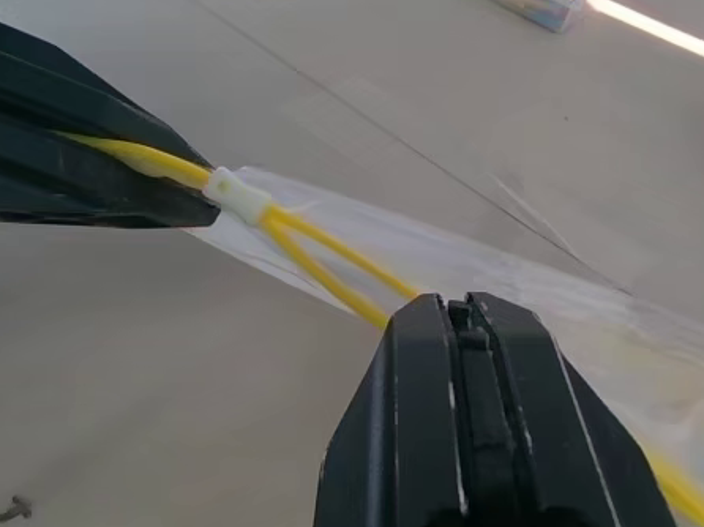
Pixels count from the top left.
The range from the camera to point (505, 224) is 10.7 inches.
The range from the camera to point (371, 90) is 12.7 inches.
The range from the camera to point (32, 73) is 4.6 inches.
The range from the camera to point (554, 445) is 2.4 inches.
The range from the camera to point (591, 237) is 10.8 inches.
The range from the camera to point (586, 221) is 11.1 inches.
